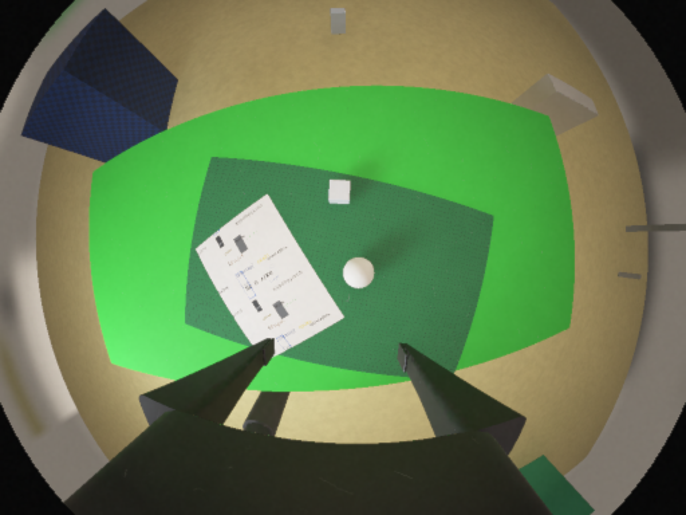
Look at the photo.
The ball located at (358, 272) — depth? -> 39.8 cm
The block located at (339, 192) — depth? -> 41.0 cm
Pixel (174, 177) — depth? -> 44.4 cm
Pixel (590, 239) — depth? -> 115.3 cm
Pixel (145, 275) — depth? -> 45.5 cm
